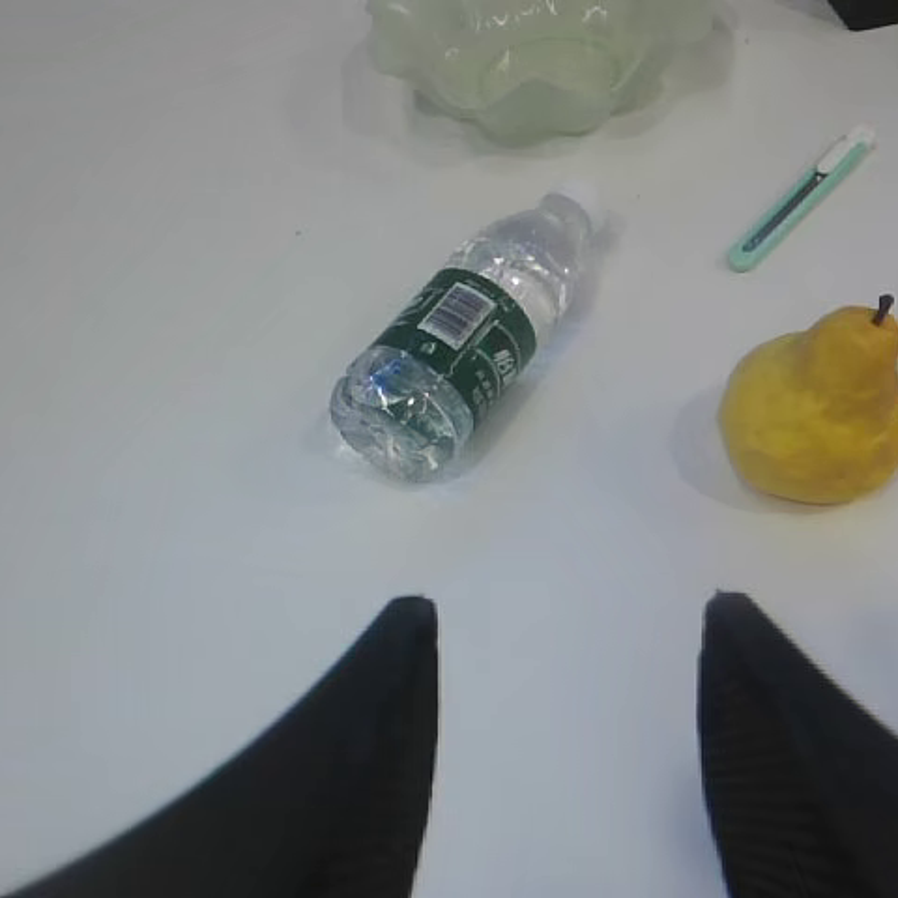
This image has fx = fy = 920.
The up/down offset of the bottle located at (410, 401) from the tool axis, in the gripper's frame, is 6 centimeters down.
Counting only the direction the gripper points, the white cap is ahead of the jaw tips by 37 centimeters.
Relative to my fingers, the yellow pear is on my right.
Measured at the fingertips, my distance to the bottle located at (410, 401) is 27 centimeters.
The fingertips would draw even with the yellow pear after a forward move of 23 centimeters.
